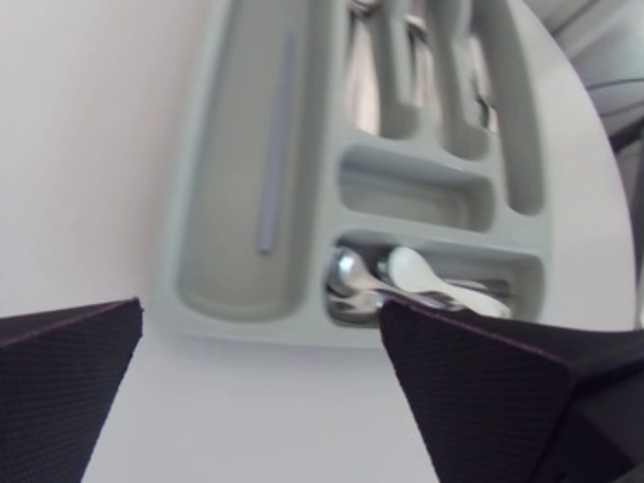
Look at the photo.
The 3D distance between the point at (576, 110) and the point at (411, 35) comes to 27.8 cm.
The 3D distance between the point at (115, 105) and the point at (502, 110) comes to 33.2 cm.
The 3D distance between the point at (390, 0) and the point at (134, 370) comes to 34.6 cm.
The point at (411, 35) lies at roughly 31.7 cm from the camera.
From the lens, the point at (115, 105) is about 22.4 cm away.
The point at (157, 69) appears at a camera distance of 23.9 cm.
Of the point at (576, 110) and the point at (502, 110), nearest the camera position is the point at (502, 110).
